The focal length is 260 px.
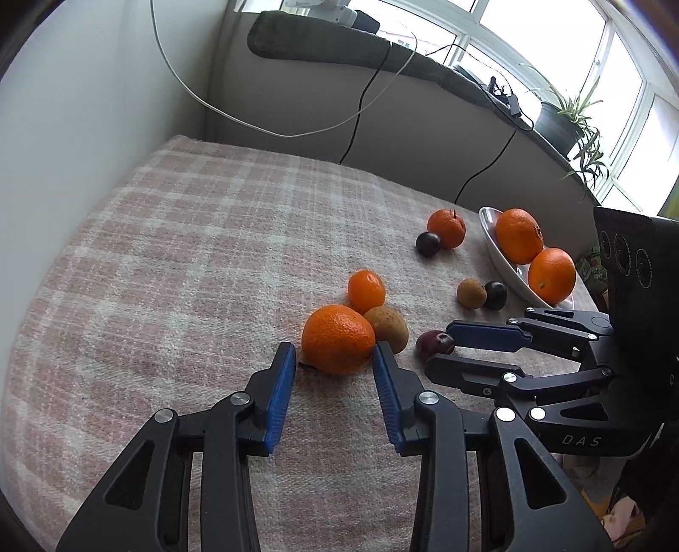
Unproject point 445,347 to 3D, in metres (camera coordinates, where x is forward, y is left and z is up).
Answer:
(0.146, -0.067, -0.039)

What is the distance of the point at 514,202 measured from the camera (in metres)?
0.493

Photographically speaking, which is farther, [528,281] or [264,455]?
[528,281]

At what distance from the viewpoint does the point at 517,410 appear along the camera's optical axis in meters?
0.082

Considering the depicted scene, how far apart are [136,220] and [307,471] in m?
0.202

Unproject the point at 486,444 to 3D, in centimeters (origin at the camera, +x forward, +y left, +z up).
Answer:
(6.1, -4.8, -5.2)

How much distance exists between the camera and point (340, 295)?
0.565 feet

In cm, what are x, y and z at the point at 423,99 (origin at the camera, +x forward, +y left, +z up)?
(33.8, -14.9, 30.5)

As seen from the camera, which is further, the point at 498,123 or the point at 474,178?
the point at 474,178

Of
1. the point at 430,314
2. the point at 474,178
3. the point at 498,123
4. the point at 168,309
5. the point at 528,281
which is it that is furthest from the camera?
the point at 474,178

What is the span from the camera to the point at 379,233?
232 mm

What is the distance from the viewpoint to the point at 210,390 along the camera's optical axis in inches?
4.16

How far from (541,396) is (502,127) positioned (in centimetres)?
50.8

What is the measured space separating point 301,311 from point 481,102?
0.477 meters

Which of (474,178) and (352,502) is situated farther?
(474,178)

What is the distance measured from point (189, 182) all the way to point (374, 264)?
0.599ft

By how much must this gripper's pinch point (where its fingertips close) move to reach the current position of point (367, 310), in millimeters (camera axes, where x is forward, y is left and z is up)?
(31, -21, 18)

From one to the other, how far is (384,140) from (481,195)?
255mm

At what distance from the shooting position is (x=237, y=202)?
20.0cm

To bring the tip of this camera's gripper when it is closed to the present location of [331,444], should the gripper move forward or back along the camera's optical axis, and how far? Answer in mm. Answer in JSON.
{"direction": "back", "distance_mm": 24}

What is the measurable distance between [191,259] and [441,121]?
1.454 ft

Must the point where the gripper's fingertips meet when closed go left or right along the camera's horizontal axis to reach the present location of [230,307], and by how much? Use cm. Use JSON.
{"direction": "left", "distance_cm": 5.8}

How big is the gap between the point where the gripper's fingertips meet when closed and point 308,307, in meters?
0.037

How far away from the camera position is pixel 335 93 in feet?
1.091

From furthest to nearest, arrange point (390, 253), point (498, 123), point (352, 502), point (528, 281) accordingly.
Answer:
point (498, 123) > point (528, 281) > point (390, 253) > point (352, 502)

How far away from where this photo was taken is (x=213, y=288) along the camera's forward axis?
14.4 centimetres

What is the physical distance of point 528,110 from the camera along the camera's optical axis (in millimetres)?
467
